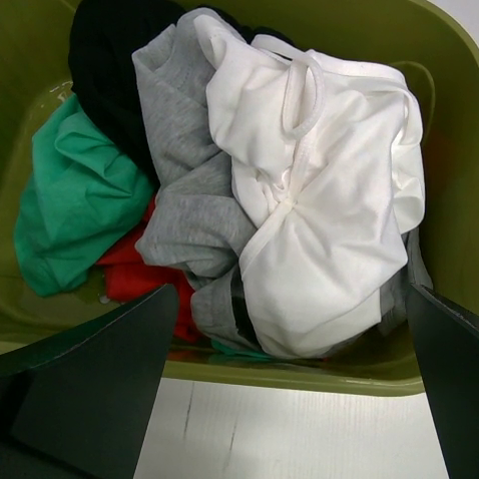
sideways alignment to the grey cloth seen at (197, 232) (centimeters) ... left by 5.3
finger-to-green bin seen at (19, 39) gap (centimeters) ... 32.7
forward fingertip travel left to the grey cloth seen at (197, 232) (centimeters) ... 6.4
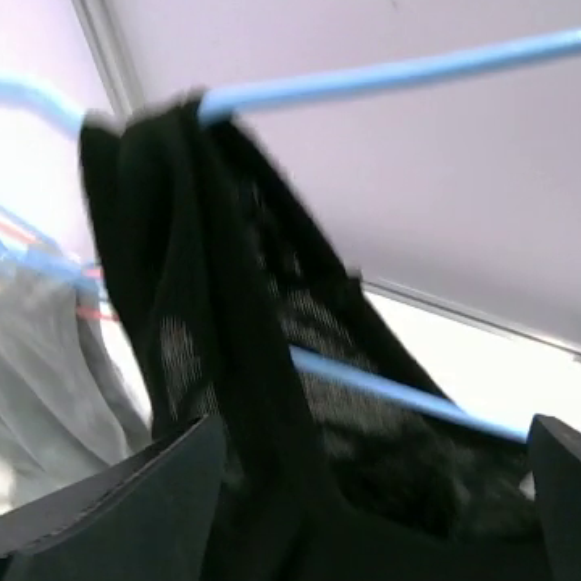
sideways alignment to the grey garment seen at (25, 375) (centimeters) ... left by 28.0
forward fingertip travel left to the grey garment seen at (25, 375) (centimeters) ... 22.1
